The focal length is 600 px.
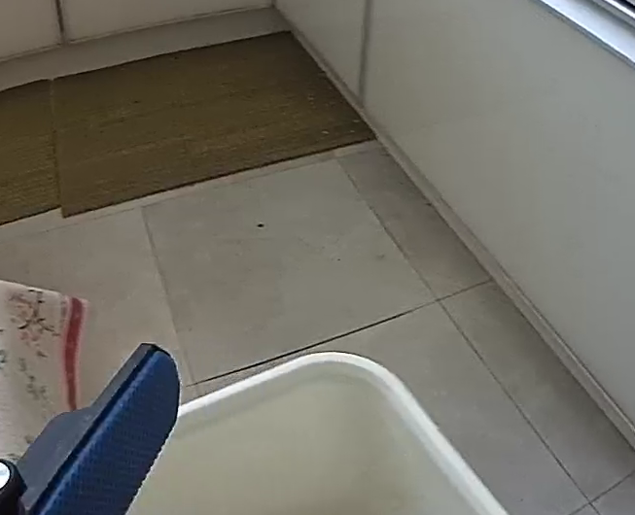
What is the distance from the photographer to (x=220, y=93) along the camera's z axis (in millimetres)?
996

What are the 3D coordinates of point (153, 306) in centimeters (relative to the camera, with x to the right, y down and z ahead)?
(-19.5, 6.0, 69.2)

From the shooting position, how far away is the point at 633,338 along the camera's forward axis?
44.3 centimetres

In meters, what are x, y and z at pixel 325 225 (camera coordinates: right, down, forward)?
(0.010, -0.041, 0.787)

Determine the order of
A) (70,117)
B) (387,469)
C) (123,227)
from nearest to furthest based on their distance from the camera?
(387,469), (123,227), (70,117)

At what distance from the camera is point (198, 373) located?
0.633 meters

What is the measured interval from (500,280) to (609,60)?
1.196ft

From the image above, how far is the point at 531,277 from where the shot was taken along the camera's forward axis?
56.1cm

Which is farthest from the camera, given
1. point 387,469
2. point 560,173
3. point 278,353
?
point 278,353

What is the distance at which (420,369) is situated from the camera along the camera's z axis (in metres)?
0.635

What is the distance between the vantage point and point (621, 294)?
44.4 centimetres

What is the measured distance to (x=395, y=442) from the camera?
1.082 ft

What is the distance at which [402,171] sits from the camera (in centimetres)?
86.3

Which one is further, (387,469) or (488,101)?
(488,101)

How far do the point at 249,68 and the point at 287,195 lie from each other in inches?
13.83

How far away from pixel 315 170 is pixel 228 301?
26.3cm

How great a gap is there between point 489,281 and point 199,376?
1.195 feet

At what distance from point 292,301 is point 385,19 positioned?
1.171 ft

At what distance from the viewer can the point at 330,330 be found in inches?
26.46

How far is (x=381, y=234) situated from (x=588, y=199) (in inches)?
14.01

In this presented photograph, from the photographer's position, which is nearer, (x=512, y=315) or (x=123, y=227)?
(x=512, y=315)

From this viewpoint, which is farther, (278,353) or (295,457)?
(278,353)

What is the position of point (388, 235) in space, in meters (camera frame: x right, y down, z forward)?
(0.092, -0.028, 0.775)
